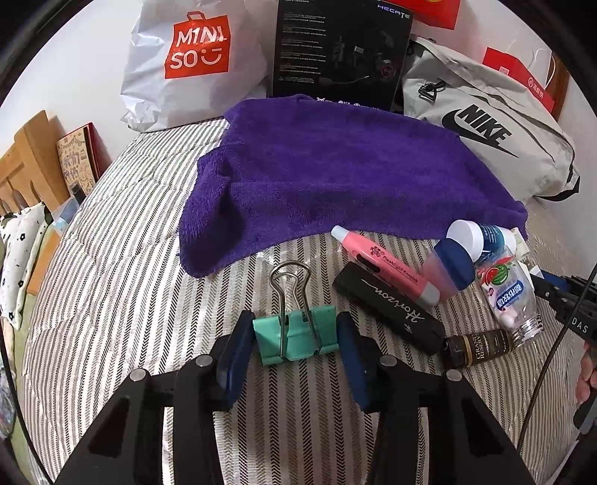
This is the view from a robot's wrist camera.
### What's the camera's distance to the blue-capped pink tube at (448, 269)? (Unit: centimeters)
Around 12.0 centimeters.

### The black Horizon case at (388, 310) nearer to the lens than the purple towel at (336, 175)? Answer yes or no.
Yes

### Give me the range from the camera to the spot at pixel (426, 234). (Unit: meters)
0.167 meters from the camera.

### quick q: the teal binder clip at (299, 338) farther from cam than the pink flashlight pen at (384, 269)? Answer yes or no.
No

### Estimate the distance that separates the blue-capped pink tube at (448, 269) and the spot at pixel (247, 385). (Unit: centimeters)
About 13.5 centimeters, straight-line.

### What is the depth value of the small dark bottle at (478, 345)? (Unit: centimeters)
About 10.9 centimeters from the camera.

